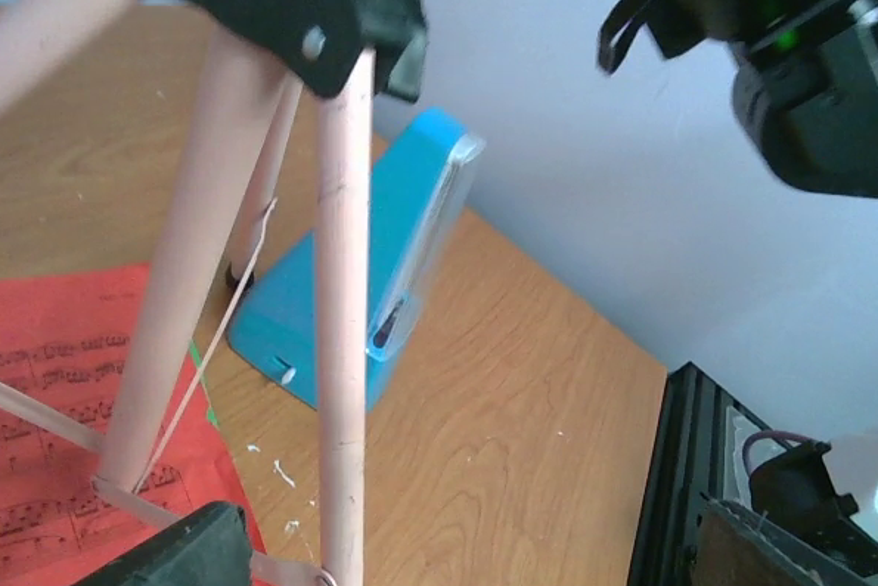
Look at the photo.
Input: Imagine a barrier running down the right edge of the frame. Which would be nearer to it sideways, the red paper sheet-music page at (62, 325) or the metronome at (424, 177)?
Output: the metronome
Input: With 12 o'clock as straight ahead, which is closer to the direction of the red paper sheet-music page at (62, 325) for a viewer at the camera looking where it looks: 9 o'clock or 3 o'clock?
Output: 9 o'clock
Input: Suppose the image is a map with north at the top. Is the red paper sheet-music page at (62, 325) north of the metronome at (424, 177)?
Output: no
